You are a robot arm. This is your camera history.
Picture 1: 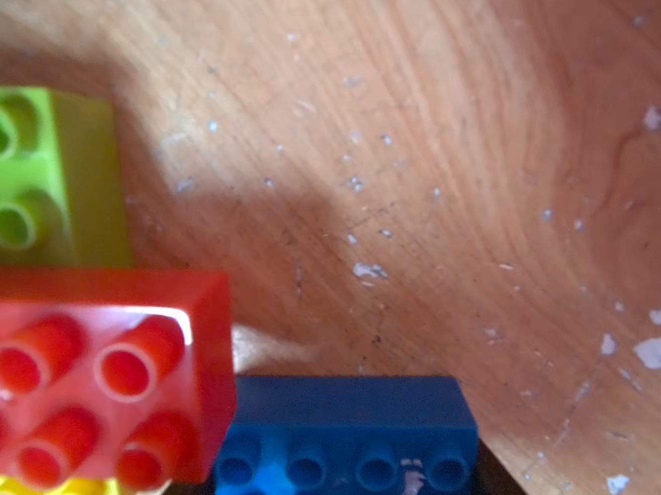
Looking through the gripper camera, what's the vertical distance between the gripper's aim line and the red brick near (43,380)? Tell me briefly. Should be 0.050m up.
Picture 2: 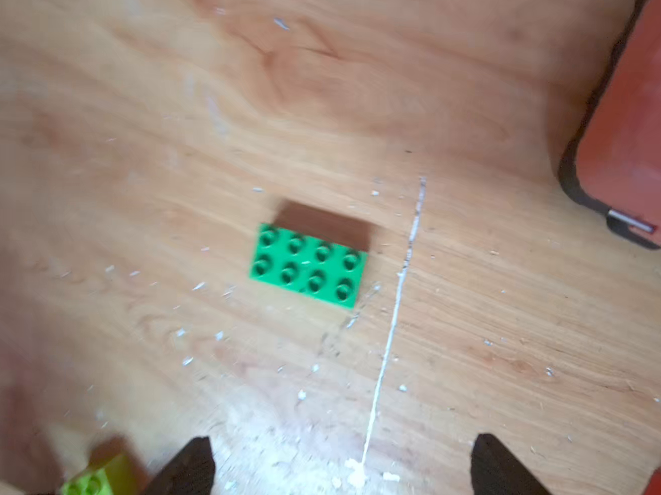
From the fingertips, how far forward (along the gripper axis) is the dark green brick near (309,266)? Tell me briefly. 0.108m forward.
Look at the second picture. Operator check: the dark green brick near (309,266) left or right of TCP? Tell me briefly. The dark green brick near (309,266)? left.
